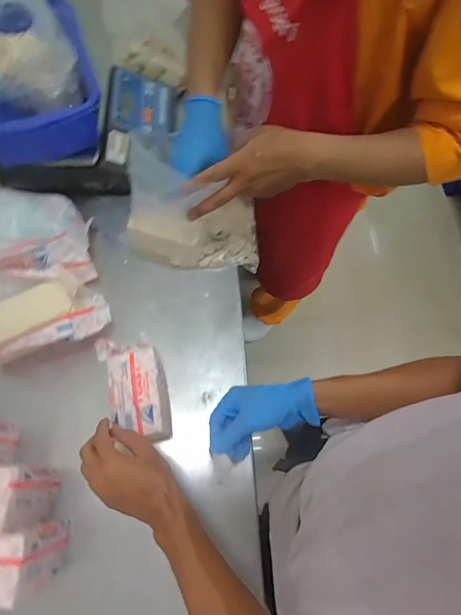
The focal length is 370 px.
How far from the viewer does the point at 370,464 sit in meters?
0.348

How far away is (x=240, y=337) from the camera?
0.624 meters

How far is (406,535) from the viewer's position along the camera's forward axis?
251 mm

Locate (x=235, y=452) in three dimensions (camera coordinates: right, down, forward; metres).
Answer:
(0.007, 0.192, 0.482)

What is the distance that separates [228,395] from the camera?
49.9cm

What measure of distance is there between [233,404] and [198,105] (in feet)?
1.457

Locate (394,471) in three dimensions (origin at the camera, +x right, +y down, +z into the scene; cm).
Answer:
(13.8, 13.9, 30.5)

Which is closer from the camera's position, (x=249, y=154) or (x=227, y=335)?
(x=249, y=154)

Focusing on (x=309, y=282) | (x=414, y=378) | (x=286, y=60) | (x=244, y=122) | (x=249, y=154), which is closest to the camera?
(x=414, y=378)

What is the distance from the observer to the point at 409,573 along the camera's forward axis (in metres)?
0.228

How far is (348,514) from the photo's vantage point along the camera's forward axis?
335mm

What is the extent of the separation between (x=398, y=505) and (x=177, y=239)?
48.7cm

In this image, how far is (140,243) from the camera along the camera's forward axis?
660mm

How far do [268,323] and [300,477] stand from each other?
973 millimetres

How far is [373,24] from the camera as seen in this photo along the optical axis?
0.450 meters

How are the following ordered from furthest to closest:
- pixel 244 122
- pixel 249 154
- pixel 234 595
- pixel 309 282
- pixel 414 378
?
pixel 309 282 → pixel 244 122 → pixel 249 154 → pixel 414 378 → pixel 234 595

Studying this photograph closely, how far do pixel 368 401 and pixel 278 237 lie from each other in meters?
0.491

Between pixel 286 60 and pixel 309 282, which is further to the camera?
pixel 309 282

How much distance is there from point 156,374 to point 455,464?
1.258 feet

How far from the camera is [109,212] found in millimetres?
727

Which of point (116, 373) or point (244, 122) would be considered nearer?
point (116, 373)

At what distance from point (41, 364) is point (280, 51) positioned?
60.5cm

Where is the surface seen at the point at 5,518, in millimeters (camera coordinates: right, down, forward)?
(-244, 229, 400)
